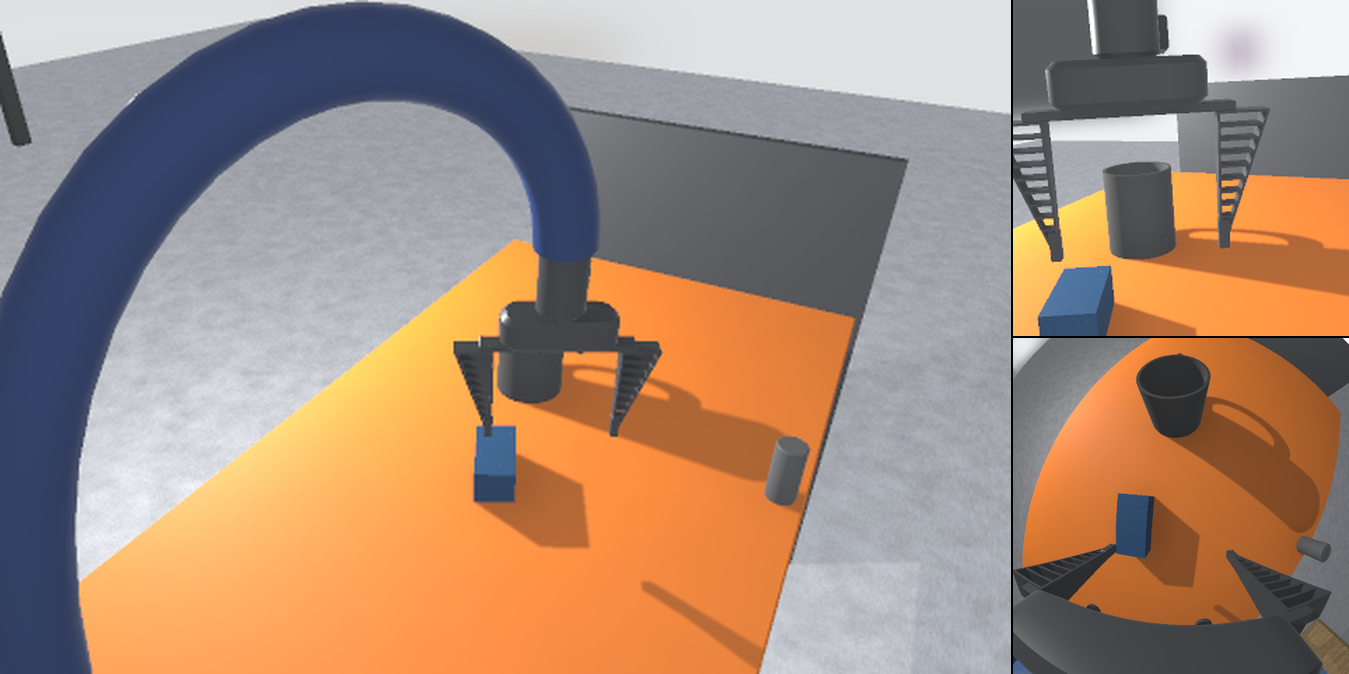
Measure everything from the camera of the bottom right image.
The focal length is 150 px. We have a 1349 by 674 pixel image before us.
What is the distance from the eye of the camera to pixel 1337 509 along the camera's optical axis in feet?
2.59

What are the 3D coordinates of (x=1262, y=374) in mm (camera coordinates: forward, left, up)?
(183, -159, 263)

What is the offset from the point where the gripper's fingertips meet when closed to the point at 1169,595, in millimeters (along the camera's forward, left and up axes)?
(66, 7, -93)

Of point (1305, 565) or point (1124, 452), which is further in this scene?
point (1305, 565)

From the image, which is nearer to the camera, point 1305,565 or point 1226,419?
point 1226,419

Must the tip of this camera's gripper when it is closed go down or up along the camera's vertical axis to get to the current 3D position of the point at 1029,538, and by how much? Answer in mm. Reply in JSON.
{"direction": "down", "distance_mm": 28}

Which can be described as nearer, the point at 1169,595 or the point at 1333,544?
the point at 1169,595

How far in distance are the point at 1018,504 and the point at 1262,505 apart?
5.968 feet

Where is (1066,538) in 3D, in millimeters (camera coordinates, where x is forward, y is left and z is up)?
(200, 198, -56)

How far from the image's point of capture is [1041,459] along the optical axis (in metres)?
0.81

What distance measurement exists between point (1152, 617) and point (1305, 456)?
1.267ft

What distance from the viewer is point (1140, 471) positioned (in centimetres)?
19.4

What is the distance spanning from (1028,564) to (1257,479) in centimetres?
51.3

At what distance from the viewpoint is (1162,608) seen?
0.659ft

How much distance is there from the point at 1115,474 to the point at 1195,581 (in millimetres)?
191

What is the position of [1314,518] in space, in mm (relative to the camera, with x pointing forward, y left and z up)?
(192, -239, -23)

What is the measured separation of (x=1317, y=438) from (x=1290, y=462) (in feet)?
0.38

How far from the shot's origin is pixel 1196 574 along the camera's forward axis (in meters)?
0.20

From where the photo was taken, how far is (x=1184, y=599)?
200 mm

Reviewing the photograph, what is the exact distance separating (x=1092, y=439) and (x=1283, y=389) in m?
0.37

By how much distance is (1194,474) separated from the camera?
0.19 m

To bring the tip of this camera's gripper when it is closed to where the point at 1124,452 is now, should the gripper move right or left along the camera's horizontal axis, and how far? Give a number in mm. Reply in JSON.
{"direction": "left", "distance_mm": 70}

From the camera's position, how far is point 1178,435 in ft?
0.60

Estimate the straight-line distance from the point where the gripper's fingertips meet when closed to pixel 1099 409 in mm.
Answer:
250

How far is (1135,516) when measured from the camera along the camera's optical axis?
0.16 metres
